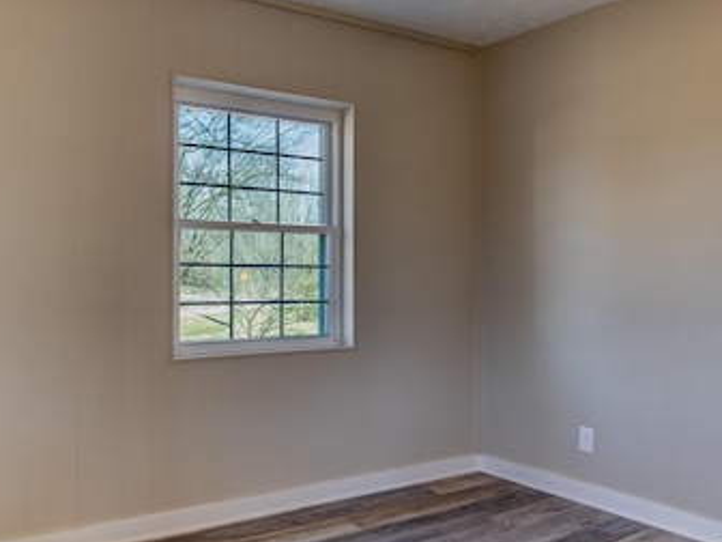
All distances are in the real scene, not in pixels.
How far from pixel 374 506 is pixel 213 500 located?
82 cm

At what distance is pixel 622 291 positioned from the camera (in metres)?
3.54

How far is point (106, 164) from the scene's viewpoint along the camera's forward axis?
306cm

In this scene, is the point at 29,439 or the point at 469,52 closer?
the point at 29,439

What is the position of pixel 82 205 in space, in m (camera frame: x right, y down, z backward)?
(-1.17, -0.27, -3.00)

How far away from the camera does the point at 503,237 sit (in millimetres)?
4155

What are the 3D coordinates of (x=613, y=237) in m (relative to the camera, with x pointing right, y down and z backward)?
(1.24, -0.16, -3.58)

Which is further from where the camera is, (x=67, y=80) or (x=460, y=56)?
(x=460, y=56)

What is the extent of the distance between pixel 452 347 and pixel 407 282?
1.65 feet

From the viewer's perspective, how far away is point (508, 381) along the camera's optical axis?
4119 mm

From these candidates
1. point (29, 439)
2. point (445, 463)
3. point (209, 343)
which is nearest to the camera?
point (29, 439)

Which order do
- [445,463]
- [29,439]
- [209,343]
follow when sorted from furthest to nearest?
[445,463] → [209,343] → [29,439]

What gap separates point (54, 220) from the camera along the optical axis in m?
2.94

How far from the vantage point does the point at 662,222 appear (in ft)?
11.1

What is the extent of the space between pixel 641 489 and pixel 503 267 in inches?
54.5

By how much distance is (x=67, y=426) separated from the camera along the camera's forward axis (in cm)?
295

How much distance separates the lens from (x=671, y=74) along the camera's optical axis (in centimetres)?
335

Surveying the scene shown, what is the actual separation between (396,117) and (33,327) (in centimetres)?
215

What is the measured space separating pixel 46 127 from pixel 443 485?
8.83 ft

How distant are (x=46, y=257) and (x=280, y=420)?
1.34 m

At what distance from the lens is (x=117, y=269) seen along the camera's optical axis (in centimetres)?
307

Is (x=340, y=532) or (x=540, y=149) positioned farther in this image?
(x=540, y=149)

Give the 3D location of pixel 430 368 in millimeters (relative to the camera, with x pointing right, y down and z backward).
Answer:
(394, 561, -4088)
